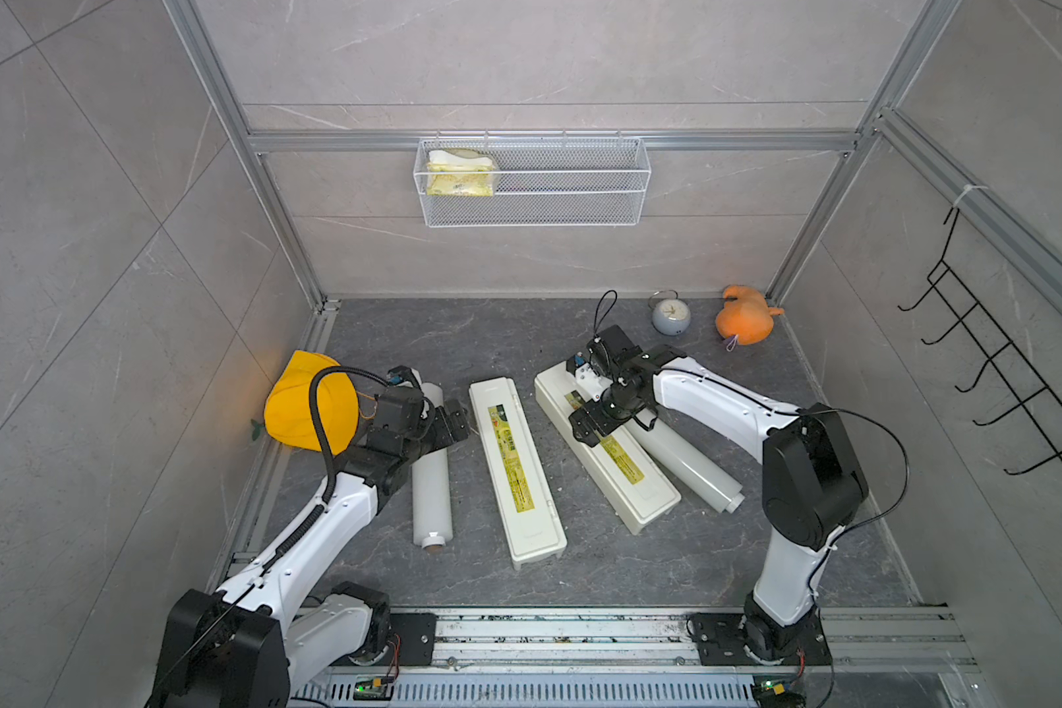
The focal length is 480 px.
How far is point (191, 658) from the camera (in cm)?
40.1
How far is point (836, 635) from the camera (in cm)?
76.2
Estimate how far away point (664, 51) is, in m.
0.826
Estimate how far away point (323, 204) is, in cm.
106.8
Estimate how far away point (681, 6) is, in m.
0.773
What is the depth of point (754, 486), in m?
0.911
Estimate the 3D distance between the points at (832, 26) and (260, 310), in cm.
118.8
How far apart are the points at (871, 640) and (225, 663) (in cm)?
90.5
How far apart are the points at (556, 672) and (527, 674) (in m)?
0.044
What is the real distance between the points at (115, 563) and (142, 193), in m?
0.526
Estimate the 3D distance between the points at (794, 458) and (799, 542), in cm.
9.9
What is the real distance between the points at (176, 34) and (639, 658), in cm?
123.0
